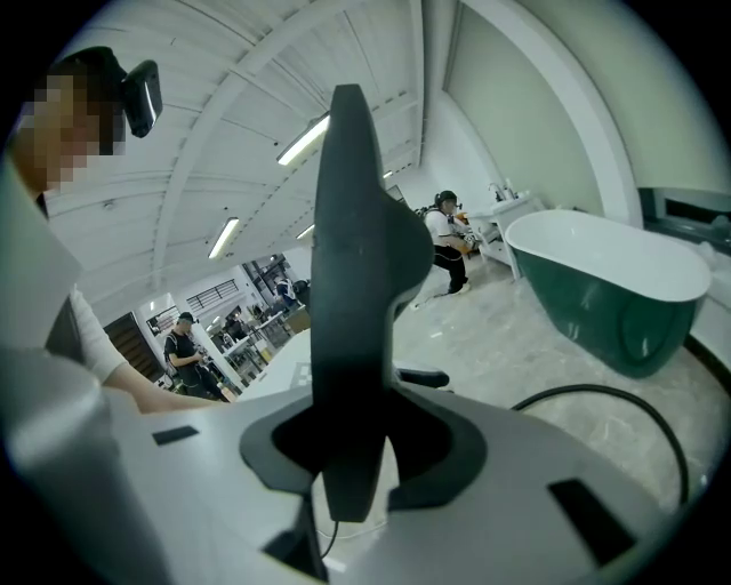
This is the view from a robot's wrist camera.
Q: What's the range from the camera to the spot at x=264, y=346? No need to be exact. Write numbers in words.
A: three hundred eighty-eight centimetres
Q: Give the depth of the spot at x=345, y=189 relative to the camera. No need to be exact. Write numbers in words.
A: seven centimetres
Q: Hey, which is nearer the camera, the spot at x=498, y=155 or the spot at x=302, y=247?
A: the spot at x=498, y=155
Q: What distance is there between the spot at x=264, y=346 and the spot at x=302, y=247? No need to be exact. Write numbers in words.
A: three hundred four centimetres
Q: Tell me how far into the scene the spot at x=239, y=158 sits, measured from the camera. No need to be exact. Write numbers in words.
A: one hundred fifty-two centimetres
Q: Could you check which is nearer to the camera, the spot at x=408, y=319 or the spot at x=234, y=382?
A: the spot at x=408, y=319
